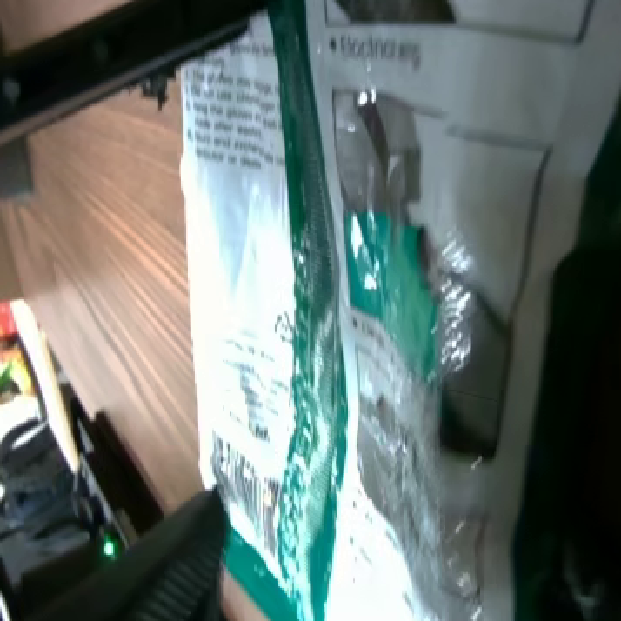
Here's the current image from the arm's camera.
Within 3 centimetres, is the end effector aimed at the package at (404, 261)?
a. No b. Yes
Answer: a
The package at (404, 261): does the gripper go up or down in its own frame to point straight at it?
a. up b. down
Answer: a
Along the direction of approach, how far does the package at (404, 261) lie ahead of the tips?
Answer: 0.3 inches.
